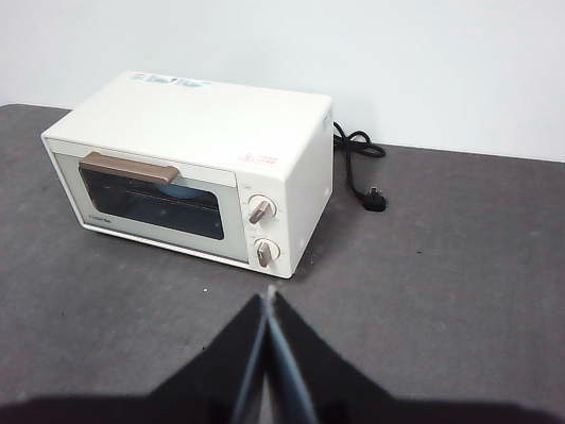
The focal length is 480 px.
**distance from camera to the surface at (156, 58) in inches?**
38.0

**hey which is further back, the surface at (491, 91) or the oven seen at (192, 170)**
surface at (491, 91)

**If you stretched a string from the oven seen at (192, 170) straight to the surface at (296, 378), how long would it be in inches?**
20.6

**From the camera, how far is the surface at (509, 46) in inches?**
30.6

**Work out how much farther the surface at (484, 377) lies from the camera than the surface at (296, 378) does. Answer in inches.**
19.1

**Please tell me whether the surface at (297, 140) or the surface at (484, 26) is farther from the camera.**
surface at (484, 26)

